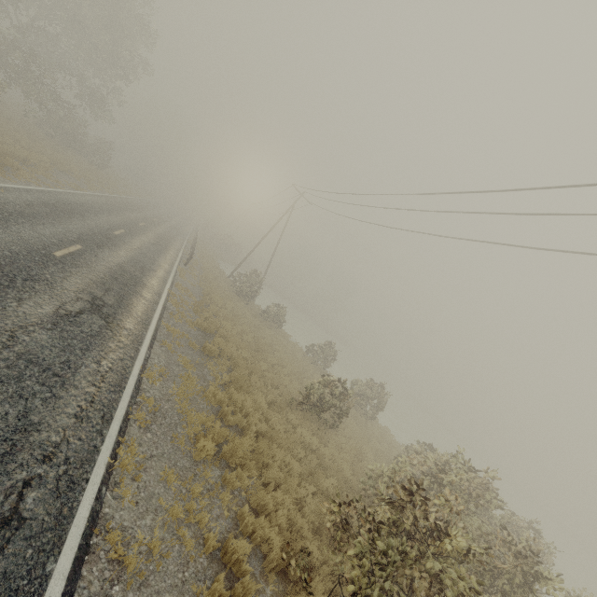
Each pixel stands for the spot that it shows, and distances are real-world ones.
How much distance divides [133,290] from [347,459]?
1083 centimetres

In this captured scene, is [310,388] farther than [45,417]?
Yes

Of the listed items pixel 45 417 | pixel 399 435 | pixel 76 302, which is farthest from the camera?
pixel 399 435

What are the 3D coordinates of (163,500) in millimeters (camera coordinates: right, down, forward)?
(-2406, 3605, 5328)

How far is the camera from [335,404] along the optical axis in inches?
500

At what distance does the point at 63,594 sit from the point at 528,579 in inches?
392

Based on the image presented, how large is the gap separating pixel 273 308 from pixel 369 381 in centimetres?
969

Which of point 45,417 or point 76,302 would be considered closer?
point 45,417

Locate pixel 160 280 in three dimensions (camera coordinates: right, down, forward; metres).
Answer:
(-7.07, -0.93, 15.33)

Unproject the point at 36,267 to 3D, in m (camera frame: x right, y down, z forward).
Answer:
(-7.29, -0.87, 8.32)

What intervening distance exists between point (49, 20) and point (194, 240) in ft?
70.9

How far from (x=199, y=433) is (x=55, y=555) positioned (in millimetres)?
3879

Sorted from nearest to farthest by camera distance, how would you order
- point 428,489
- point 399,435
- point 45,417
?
point 45,417 → point 428,489 → point 399,435

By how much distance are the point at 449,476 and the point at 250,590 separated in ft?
22.2

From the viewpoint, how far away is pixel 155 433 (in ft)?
21.4

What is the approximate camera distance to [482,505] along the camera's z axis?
29.2 ft

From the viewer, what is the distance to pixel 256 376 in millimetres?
13328

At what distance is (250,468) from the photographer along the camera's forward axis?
7.54 m

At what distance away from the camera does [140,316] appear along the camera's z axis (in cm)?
1030

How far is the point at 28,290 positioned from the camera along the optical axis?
23.7ft

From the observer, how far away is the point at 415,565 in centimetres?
495

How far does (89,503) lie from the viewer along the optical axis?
170 inches

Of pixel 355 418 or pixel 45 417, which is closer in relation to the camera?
pixel 45 417
